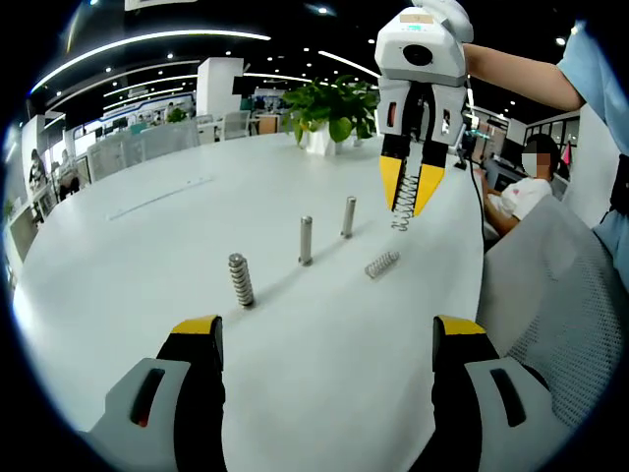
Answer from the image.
farther from viewpoint the sprung pin at (240, 281) vs the spot at (327, 147): the spot at (327, 147)
farther one between the spot at (190, 215) and the spot at (291, 178): the spot at (291, 178)
distance the sprung pin at (240, 281) to the spot at (291, 178): 35.8 cm
